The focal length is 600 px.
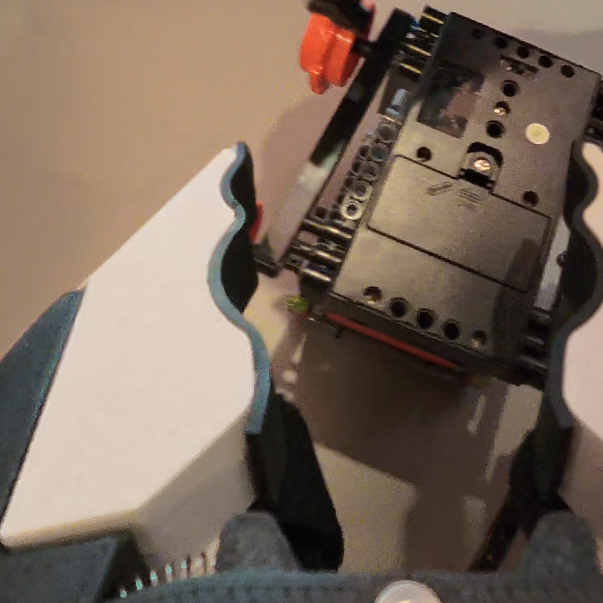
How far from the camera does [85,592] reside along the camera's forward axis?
0.065 metres

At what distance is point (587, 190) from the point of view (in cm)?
10.5

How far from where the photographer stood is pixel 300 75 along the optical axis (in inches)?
12.03

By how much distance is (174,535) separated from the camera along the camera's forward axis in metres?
0.073

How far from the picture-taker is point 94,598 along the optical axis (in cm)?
6.4
